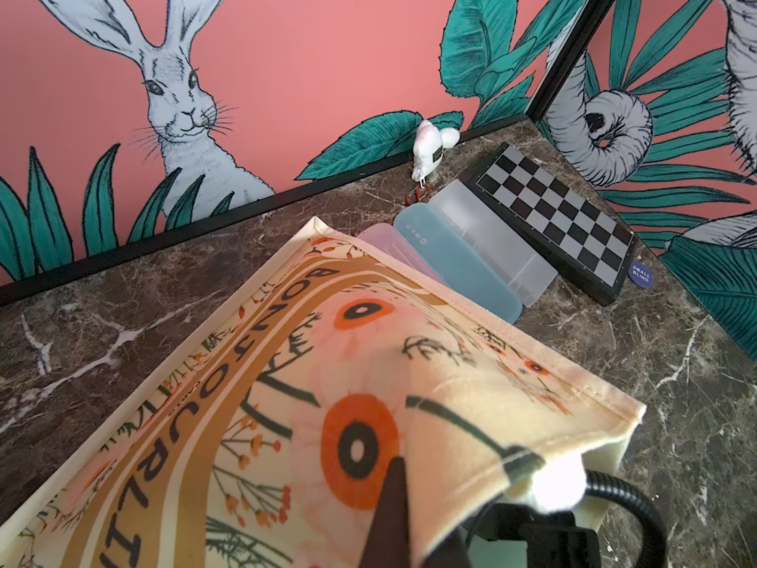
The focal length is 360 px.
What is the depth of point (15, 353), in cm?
35.5
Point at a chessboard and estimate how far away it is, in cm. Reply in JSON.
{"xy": [577, 236], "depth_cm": 57.9}
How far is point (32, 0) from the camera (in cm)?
25.8
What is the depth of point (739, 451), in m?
0.501
